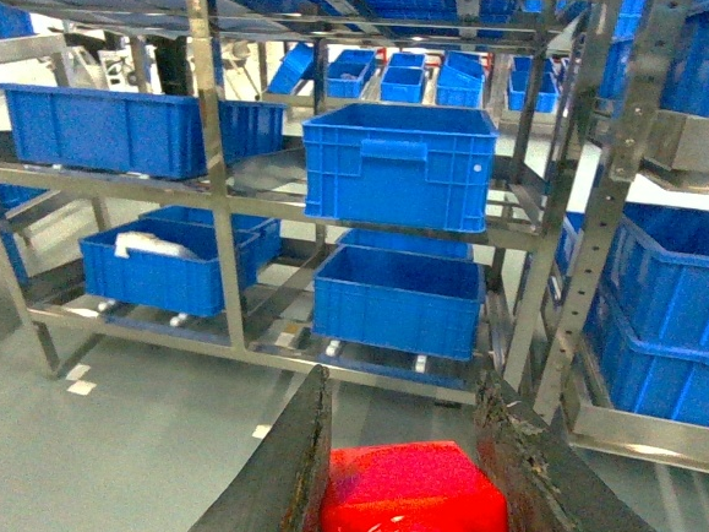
1. depth of the red block
Answer in cm. Round it. Tell me briefly. If it isn't there, say "null".
Roughly 7cm from the viewpoint.
